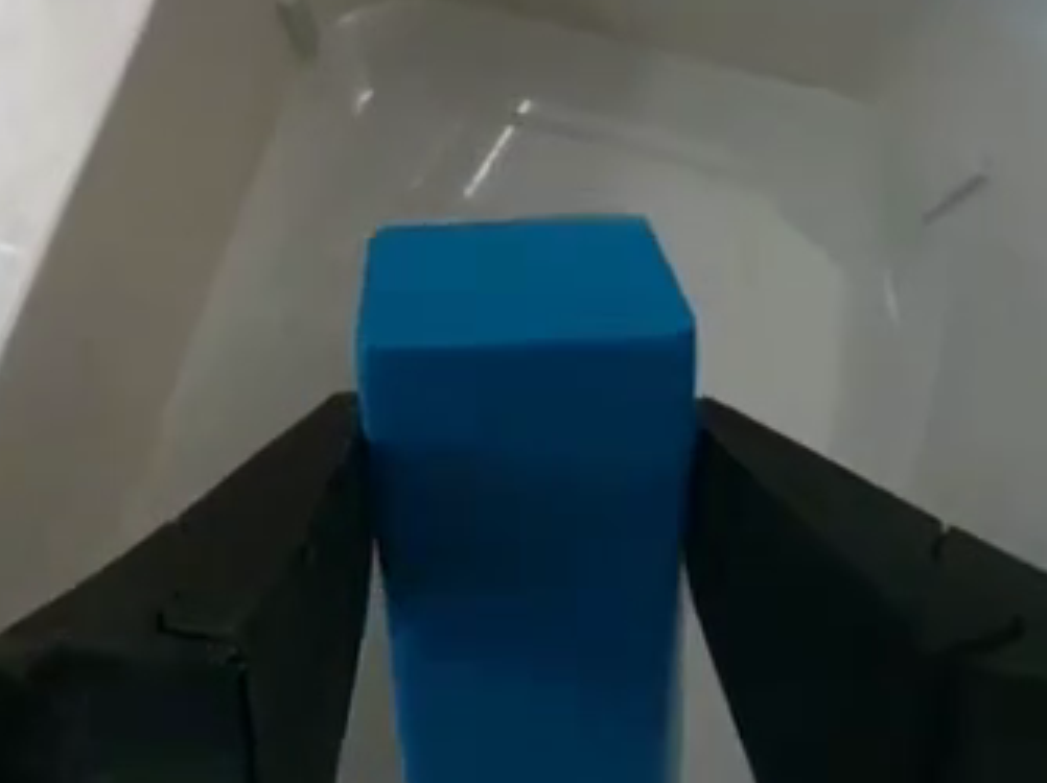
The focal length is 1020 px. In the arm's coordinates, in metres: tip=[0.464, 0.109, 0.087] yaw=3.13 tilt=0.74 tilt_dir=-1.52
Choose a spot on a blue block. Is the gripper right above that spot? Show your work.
Blue block: pixel (521, 483)
Going straight down, the gripper lands at: (529, 437)
Error right in the picture ≈ -0.001 m
Error up in the picture ≈ -0.007 m
Picture right, in the arm's axes = (cos(yaw), sin(yaw)) = (cos(3.13), sin(3.13)) = (-1.000, 0.012)
Picture up, in the arm's axes = (-sin(yaw), cos(yaw)) = (-0.012, -1.000)
Move = error right * picture right + error up * picture up = -0.001 * (-1.000, 0.012) + (-0.007) * (-0.012, -1.000) = (0.001, 0.007) m
Target = tip + move = (0.464, 0.109) + (0.001, 0.007) = (0.465, 0.116) m
Length of the move = sqrt(0.001^2 + 0.007^2) = 0.007 m
Lined up (within 0.02 m)? 0.007 < 0.02, so yes
